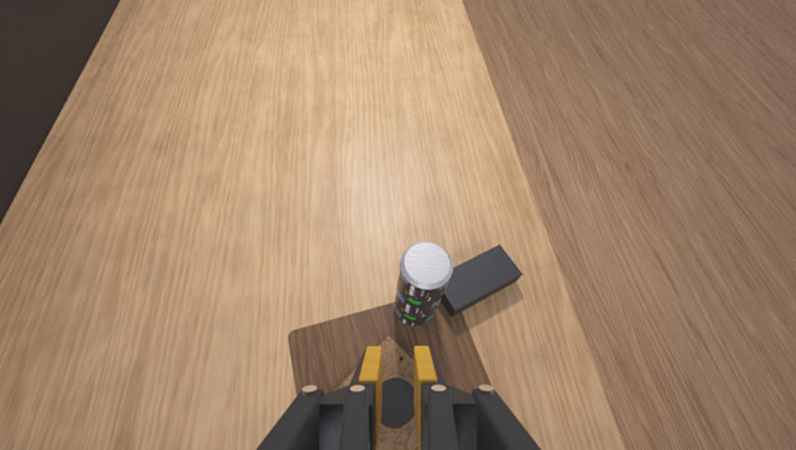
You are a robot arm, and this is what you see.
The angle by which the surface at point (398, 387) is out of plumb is 90 deg.
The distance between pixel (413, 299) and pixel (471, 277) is 12.1 cm.
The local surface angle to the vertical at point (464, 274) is 90 deg.
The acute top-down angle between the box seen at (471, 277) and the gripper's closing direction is 29 deg.
